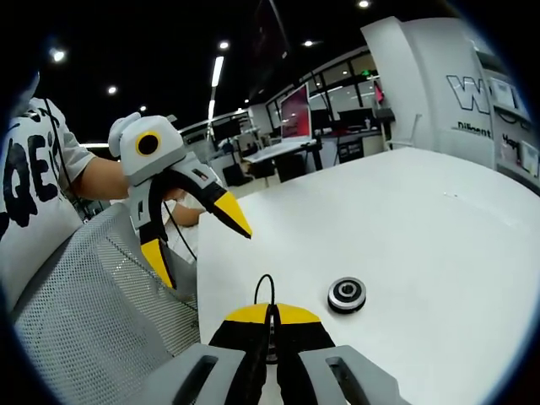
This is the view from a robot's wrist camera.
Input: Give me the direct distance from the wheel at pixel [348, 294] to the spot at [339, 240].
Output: ~4.9 inches
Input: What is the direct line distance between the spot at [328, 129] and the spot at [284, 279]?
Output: It comes to 100.3 inches.
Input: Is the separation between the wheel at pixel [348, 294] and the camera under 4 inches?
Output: nope
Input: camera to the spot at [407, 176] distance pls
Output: The camera is 16.5 inches from the spot at [407, 176].
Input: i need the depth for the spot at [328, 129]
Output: Around 89.2 inches.
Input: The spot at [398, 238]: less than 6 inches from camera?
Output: nope
